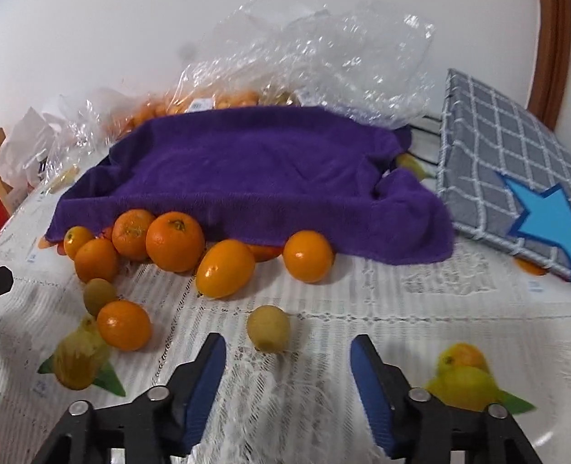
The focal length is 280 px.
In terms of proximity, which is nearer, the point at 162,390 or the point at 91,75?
the point at 162,390

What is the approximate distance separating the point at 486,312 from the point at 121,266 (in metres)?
0.280

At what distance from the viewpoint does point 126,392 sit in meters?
0.126

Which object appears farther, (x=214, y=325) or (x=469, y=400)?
(x=214, y=325)

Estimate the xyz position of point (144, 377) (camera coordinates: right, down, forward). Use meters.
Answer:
(-0.084, 0.083, 0.134)

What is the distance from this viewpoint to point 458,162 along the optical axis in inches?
9.88

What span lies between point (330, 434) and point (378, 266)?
11.6 cm

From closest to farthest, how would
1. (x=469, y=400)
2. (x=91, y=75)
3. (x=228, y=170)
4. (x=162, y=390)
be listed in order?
1. (x=162, y=390)
2. (x=469, y=400)
3. (x=228, y=170)
4. (x=91, y=75)

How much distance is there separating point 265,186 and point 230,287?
12.1 centimetres

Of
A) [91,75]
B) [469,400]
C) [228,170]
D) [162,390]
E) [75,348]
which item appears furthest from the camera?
[91,75]

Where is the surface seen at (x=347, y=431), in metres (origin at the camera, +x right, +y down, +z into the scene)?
(0.030, 0.095, 0.108)

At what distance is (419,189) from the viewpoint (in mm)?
193

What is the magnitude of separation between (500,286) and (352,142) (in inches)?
8.45

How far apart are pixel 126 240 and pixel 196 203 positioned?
0.202ft

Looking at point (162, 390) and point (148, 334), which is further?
point (148, 334)

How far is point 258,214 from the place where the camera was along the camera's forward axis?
0.641ft

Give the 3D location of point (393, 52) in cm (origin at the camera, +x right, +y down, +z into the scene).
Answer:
(13.0, -22.6, 27.5)

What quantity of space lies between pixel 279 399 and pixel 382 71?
37.1cm

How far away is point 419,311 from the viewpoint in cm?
15.7

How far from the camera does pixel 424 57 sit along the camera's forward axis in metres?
0.258

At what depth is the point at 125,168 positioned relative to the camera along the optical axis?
11.93 inches

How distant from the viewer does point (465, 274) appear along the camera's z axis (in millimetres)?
174

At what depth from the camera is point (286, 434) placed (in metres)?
0.109
